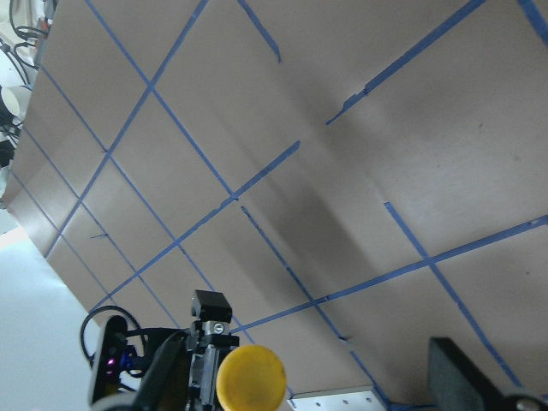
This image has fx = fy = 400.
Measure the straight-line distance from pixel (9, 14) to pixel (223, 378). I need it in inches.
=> approx. 41.2 inches
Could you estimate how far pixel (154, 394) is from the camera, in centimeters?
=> approx. 11.1 centimeters
